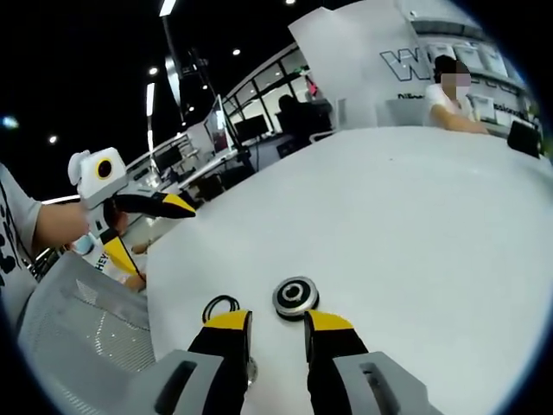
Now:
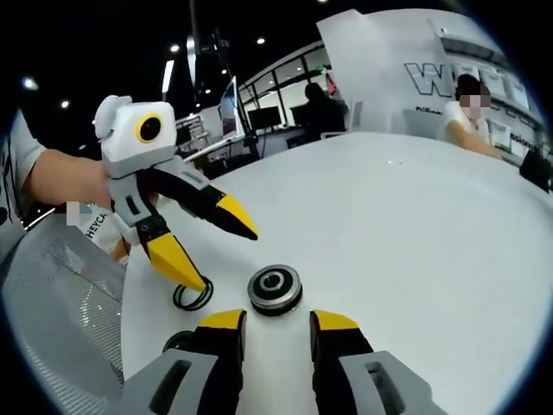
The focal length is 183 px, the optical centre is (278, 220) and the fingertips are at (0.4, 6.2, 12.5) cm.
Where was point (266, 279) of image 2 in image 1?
[287, 291]
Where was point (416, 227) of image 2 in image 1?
[412, 222]
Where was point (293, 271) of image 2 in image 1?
[309, 280]
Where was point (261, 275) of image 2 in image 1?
[282, 287]
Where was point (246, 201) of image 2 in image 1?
[247, 217]
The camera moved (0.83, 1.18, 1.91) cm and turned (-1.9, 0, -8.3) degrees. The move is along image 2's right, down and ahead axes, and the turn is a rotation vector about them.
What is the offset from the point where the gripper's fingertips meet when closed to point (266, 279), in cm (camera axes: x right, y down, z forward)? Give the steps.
In image 1: (287, 291)
Lens distortion: small
Corrected for the turn = (287, 291) rotated by (1.9, 0, 8.3) degrees = (277, 285)
Disparity in x = 277 - 266 = 11 px
Pixels from centre = 277 - 278 = -1 px
Depth = (focal length * move right - pixels from centre * move ahead) / disparity = (183 * 0.83 - (-1) * 1.91) / 11 = (151.89 - (-1.91)) / 11 = 153.8 / 11 = 14.0 cm
Right of the camera ≈ -0.9 cm
Down from the camera ≈ 4.7 cm
From the fingertips = (right, down, depth) - fingertips = (-0.9, 4.7, 14.0) - (0.4, 6.2, 12.5) = (-1.3, -1.5, 1.5) cm
Between the fingers? maybe
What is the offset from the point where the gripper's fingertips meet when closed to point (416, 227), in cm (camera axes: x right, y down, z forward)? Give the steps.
In image 1: (412, 222)
Lens distortion: too large to triangulate
Depth by eye ≈ 16.7 cm
Right of the camera ≈ 16.0 cm
Down from the camera ≈ 0.8 cm
From the fingertips = (right, down, depth) - fingertips = (16.0, 0.8, 16.7) - (0.4, 6.2, 12.5) = (15.6, -5.4, 4.2) cm
Between the fingers? no
